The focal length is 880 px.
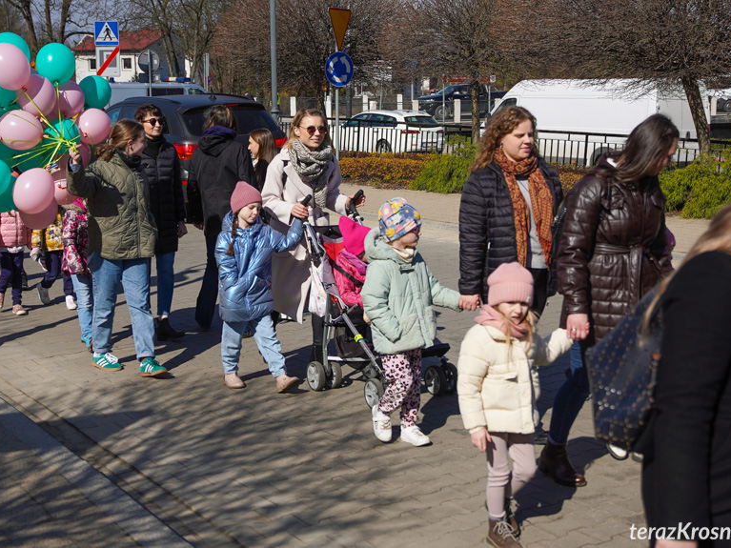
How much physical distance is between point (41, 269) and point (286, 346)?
19.3 ft

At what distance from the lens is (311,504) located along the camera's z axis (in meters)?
4.56

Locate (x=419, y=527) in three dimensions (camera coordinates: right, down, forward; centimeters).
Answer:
(26, 122, 425)

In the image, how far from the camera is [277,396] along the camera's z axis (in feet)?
21.1

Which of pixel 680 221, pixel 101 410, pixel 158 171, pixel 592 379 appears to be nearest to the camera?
pixel 592 379

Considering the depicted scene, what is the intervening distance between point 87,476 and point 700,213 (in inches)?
463

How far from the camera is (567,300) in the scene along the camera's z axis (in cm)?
437

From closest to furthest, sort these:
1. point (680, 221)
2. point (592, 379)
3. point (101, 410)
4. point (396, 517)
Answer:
point (592, 379) < point (396, 517) < point (101, 410) < point (680, 221)

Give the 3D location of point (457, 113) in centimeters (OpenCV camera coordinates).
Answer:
(418, -724, 3995)

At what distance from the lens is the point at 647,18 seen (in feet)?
51.2

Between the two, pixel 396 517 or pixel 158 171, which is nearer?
pixel 396 517

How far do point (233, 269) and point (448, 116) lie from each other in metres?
38.0

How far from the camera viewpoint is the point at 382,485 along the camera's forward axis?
4774mm

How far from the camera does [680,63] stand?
625 inches

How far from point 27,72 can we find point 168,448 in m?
2.93

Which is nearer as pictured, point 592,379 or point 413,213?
point 592,379

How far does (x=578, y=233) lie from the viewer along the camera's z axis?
4289mm

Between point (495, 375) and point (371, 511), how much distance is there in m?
1.06

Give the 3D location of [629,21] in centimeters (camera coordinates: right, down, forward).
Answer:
(472, -451, 1579)

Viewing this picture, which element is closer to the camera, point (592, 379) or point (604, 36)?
point (592, 379)

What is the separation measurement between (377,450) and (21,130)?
341 centimetres

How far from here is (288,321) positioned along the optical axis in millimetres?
8740

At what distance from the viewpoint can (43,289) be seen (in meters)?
10.0
